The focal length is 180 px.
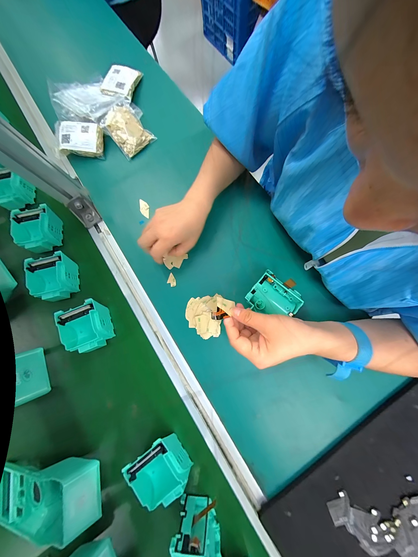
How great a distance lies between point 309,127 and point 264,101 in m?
0.078

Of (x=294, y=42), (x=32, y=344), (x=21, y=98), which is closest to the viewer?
(x=294, y=42)

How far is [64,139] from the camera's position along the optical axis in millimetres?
385

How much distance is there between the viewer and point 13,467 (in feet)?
0.976

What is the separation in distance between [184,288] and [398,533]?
0.451 meters

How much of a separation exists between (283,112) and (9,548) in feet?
2.490

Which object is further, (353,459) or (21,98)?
(21,98)

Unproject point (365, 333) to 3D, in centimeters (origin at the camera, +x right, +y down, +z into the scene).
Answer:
(20.1, 7.1, 23.8)

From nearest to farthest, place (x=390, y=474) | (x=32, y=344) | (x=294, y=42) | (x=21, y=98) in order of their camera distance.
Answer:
(x=294, y=42), (x=390, y=474), (x=32, y=344), (x=21, y=98)

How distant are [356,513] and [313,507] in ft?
0.185

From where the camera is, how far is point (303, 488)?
268 millimetres

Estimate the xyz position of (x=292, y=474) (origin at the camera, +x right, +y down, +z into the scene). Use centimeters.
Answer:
(12.6, 29.6, 27.9)

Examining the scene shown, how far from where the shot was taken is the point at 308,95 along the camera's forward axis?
0.172m

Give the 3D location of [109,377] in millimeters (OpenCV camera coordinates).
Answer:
(-178, 179, 333)

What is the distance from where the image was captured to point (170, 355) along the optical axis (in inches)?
12.83

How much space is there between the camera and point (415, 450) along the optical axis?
0.866ft

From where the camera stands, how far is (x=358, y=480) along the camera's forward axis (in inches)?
10.33

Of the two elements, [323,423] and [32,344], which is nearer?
[323,423]

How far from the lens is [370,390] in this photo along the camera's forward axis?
0.943ft

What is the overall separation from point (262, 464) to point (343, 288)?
29.2 cm

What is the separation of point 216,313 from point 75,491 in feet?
1.083

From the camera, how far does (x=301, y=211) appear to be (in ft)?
0.830

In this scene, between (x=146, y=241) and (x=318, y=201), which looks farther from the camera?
(x=146, y=241)
